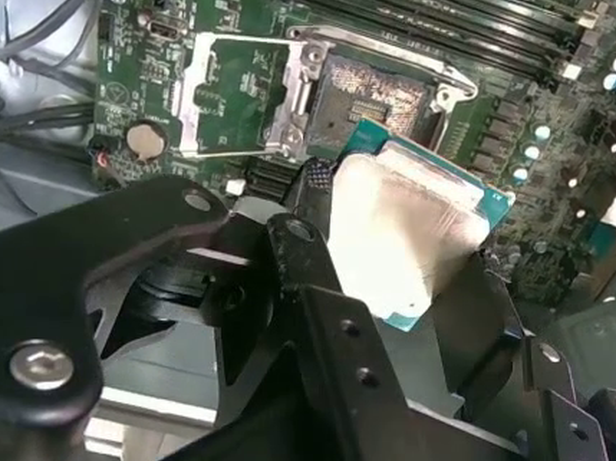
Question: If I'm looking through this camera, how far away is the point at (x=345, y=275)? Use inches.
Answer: Roughly 6.1 in

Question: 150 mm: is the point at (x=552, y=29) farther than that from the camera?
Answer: Yep

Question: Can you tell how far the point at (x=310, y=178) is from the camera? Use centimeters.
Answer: Roughly 14.0 cm

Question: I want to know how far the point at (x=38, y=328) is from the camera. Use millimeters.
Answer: Roughly 66 mm

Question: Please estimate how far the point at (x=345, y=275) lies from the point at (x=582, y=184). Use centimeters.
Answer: Roughly 22.6 cm

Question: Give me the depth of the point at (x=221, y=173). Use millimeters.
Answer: Roughly 339 mm

